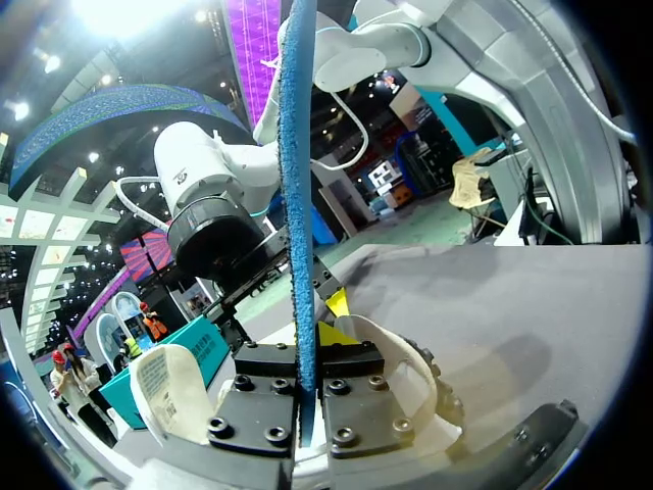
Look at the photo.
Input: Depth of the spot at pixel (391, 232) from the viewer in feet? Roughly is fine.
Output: 13
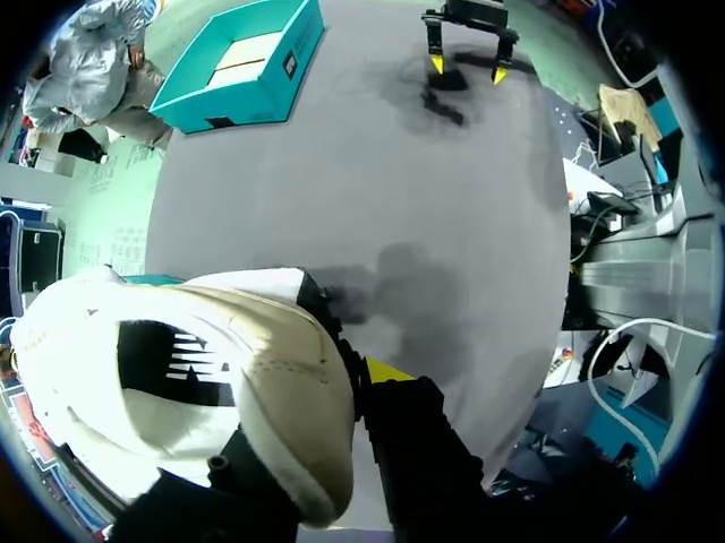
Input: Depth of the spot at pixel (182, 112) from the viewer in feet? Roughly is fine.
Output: 1
